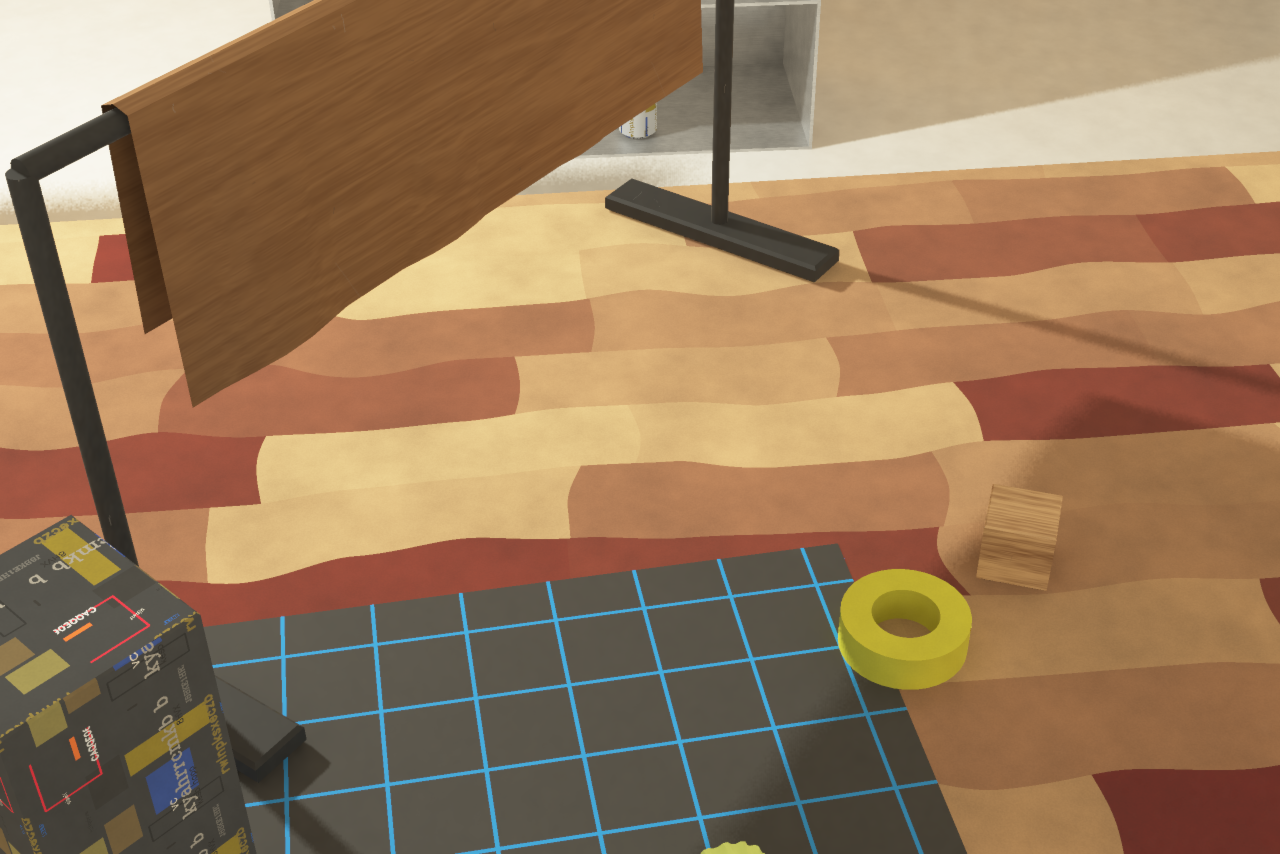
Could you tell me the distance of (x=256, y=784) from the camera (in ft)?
2.38

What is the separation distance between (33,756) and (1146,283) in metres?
0.76

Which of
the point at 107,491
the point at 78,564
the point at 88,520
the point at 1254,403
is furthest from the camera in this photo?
the point at 1254,403

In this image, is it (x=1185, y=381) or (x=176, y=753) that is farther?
(x=1185, y=381)

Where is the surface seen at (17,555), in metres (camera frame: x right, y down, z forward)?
(-0.197, 0.041, 0.530)

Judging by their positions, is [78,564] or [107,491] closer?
[78,564]

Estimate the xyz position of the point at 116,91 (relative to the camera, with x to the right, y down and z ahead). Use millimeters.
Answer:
(-891, -571, 2845)

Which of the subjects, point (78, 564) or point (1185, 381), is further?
point (1185, 381)

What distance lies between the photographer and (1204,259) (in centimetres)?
105.6

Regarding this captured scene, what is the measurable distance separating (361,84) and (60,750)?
0.35 metres

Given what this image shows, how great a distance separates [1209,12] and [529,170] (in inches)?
100.30

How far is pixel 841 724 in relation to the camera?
0.75 m

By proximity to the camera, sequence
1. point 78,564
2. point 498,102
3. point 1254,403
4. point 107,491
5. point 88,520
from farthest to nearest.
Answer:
point 1254,403 > point 88,520 > point 498,102 > point 107,491 > point 78,564

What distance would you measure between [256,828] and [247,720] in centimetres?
5.3

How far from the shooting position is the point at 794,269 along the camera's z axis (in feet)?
3.41

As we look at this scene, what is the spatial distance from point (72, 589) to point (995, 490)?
1.536 ft

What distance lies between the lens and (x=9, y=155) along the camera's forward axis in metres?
2.67

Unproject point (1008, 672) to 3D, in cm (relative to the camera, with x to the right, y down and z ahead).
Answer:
(17.1, 11.4, 77.6)

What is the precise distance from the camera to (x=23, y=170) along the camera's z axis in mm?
604

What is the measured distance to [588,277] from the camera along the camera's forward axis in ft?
3.43

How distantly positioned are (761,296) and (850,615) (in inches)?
11.81

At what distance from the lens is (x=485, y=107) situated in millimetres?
806

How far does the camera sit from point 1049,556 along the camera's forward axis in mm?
805
